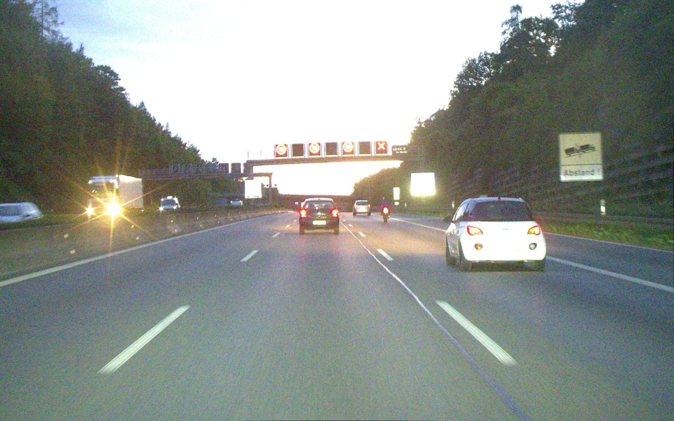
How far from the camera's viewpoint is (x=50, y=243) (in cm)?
2695

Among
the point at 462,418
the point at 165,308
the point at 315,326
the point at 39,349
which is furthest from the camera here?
the point at 165,308

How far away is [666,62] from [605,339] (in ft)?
157

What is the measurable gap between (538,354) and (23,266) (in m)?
14.9

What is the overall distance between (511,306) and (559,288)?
10.1 feet

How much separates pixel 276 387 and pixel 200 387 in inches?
23.5

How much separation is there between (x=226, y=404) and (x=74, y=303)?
338 inches

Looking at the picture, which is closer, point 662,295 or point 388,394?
point 388,394

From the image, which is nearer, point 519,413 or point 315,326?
point 519,413

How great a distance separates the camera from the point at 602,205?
173ft

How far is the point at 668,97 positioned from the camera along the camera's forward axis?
174ft

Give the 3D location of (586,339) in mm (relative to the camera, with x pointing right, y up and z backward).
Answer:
(2621, -1379, -12537)

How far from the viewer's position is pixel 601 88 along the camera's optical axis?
66463 mm

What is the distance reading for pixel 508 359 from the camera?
10995 mm

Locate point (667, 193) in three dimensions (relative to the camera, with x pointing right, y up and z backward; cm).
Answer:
(1411, 54, -5092)

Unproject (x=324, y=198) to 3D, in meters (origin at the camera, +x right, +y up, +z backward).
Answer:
(-0.41, 0.28, -46.68)

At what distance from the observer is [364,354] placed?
37.1 ft

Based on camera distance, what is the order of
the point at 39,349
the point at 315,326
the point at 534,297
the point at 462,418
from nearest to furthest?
1. the point at 462,418
2. the point at 39,349
3. the point at 315,326
4. the point at 534,297

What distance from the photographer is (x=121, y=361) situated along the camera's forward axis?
11.0 metres

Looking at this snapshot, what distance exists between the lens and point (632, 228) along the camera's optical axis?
135 ft

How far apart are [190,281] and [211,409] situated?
12.7 m

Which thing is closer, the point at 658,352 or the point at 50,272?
the point at 658,352

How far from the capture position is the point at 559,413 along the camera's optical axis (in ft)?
27.3
